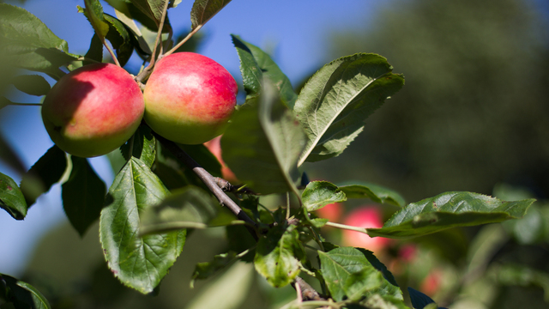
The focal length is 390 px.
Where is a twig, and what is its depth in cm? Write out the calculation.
Pixel: (209, 183)
Opposite edges: (153, 132), (257, 239)
Size in pixels = √((257 − 153)² + (239 − 132)²) = 149 px
Physical size ≈ 9.5 cm
Depth = focal length × physical size / size in pixels = 390 × 9.5 / 149 = 24.9 cm
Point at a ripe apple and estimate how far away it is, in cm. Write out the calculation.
Pixel: (93, 110)
Opposite edges: (48, 132), (138, 87)
Size in pixels = √((138 − 48)² + (132 − 87)²) = 101 px
Physical size ≈ 5.9 cm
Depth = focal length × physical size / size in pixels = 390 × 5.9 / 101 = 22.8 cm
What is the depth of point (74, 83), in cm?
22.5
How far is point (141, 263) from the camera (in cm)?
21.9
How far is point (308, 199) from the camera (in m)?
0.233
